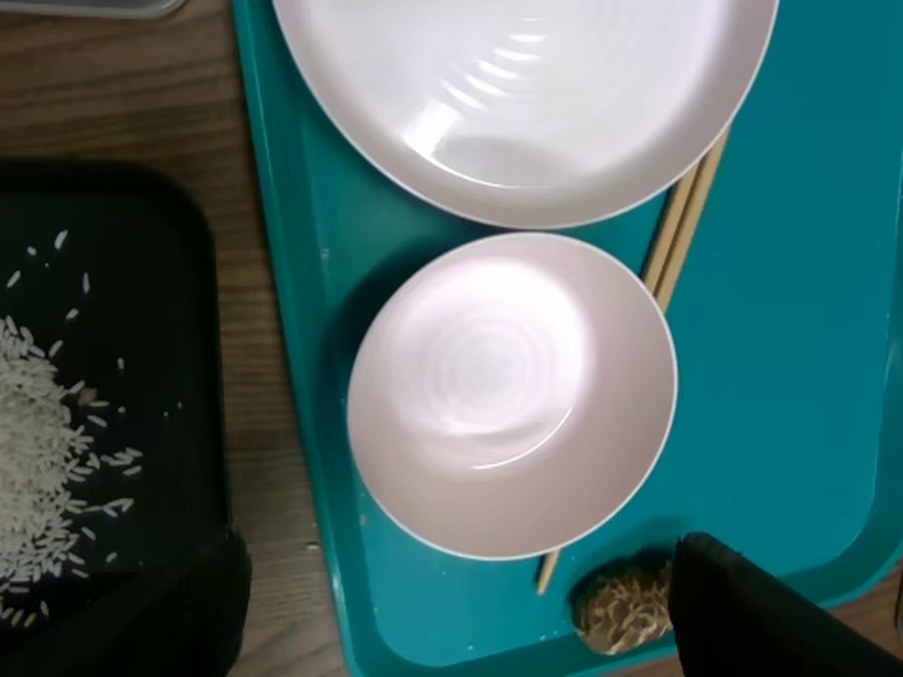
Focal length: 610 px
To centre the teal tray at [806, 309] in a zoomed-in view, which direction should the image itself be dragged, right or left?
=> left
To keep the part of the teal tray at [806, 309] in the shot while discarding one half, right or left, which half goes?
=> left
